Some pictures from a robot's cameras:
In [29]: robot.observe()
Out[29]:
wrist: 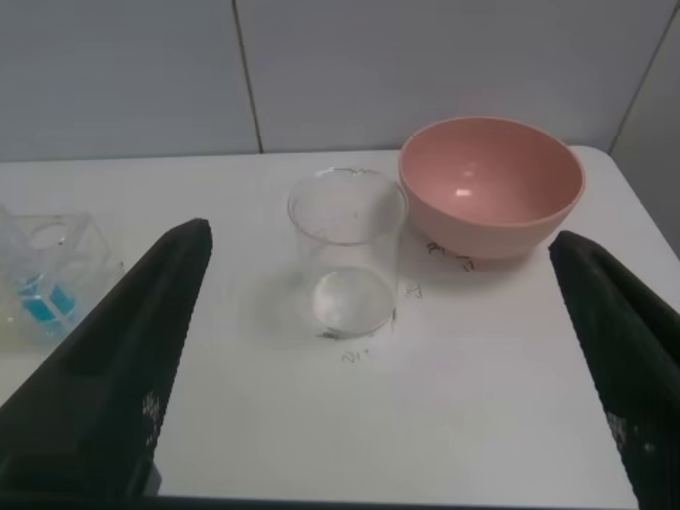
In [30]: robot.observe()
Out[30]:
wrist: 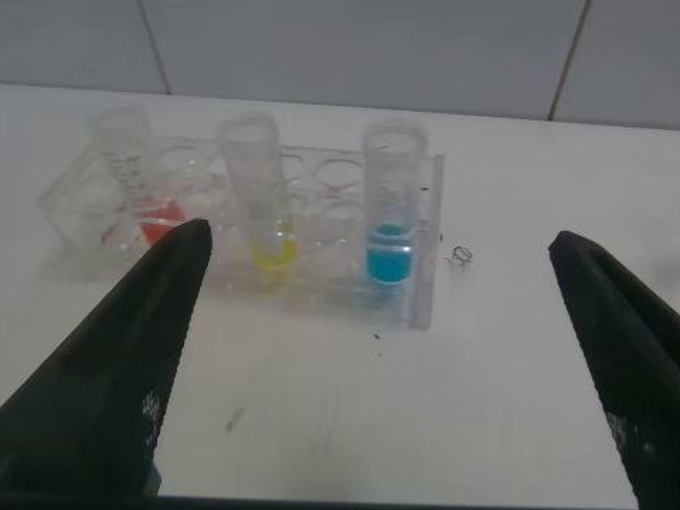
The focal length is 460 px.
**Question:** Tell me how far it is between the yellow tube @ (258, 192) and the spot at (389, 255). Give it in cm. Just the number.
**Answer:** 8

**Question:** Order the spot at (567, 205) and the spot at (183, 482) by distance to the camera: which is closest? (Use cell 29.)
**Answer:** spot at (183, 482)

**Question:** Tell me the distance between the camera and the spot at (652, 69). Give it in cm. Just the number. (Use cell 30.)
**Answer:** 39

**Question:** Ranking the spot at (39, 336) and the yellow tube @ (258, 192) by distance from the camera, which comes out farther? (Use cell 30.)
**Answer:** spot at (39, 336)

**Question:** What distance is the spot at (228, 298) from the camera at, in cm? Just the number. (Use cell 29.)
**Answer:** 39

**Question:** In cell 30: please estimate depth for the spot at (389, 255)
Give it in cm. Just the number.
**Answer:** 26

